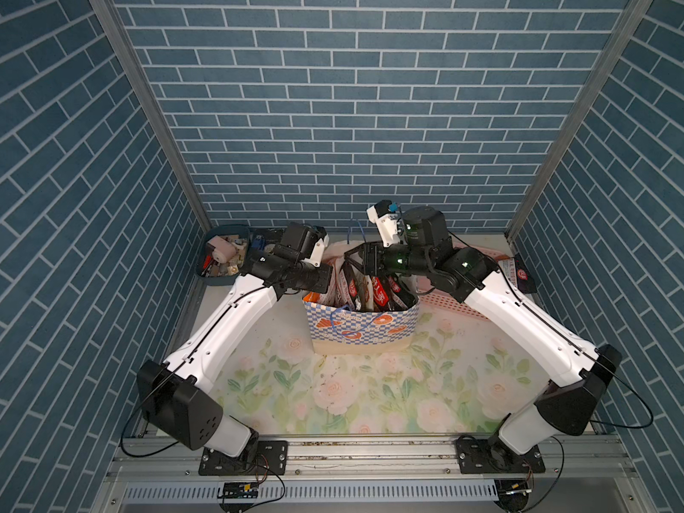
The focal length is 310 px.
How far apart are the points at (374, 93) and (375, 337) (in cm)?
65.8
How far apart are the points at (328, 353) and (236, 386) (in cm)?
26.7
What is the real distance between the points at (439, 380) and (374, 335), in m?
0.255
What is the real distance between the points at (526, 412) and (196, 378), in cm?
55.0
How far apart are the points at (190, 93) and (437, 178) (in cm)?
78.7
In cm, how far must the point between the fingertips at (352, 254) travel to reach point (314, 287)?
11.1
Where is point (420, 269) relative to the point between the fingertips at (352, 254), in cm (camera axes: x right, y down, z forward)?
12.3, 3.1, -12.9
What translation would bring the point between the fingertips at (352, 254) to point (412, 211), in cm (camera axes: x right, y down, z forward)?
10.6, -7.3, -14.2
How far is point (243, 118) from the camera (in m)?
0.922
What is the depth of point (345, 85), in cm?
85.1
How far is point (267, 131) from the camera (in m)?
0.953
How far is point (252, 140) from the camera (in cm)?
97.7
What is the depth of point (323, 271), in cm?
69.6
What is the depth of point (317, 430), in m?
0.792
